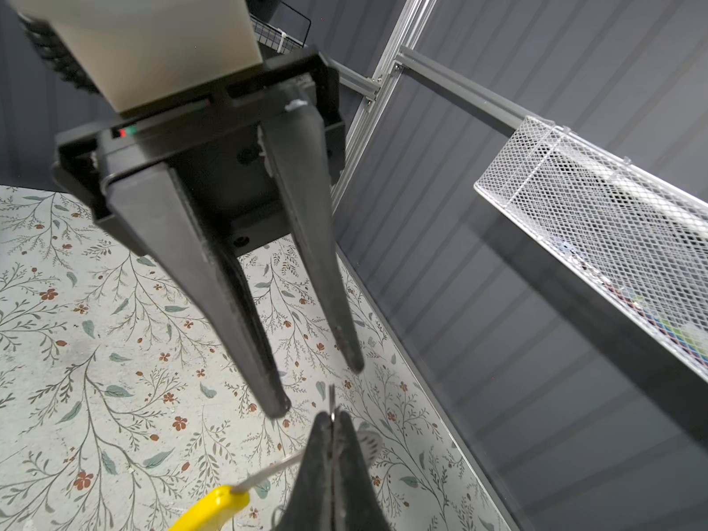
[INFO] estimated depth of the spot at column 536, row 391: 50.6 cm
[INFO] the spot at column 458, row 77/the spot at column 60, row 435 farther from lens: the spot at column 458, row 77
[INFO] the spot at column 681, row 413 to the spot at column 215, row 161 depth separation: 29.2 cm
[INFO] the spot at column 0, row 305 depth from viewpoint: 35.1 cm
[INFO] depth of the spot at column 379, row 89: 74.6 cm
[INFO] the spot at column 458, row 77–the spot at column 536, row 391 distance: 54.9 cm
